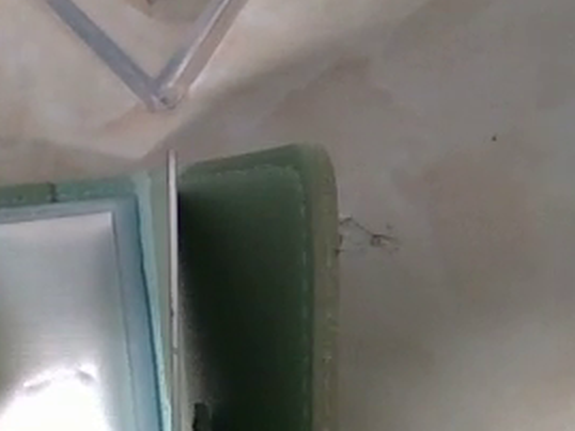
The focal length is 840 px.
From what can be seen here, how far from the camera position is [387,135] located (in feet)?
0.492

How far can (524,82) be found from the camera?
0.141 m

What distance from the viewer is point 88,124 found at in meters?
0.176

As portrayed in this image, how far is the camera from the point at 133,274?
17.3cm

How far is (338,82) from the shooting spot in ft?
0.502

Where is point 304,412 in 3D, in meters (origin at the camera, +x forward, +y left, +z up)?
(0.122, -0.002, -0.029)

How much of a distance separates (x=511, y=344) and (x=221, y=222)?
0.173 ft

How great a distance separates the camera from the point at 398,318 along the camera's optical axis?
0.151 meters

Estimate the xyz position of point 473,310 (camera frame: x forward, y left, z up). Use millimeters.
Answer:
(146, -31, -16)

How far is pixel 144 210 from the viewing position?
17.1cm

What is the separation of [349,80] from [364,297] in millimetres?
39

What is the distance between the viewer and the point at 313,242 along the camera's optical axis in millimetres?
119

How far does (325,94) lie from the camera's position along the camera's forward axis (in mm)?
154

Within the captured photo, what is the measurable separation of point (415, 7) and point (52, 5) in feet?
0.258

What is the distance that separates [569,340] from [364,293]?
3.4cm

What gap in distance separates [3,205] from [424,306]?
3.81 inches

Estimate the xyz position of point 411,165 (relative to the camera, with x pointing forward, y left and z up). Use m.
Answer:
(0.149, -0.021, 0.008)

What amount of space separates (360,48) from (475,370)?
0.193 feet
